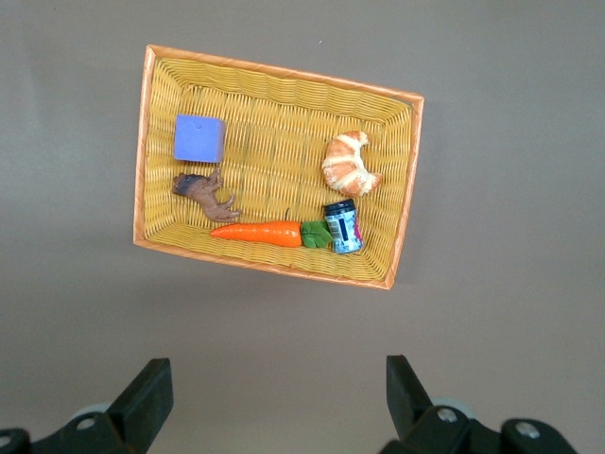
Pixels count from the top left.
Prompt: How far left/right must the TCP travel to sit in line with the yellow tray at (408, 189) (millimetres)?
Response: Right 162mm

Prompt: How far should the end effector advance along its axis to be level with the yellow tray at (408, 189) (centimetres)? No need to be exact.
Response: About 36cm

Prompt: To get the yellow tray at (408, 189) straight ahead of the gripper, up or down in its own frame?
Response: Up

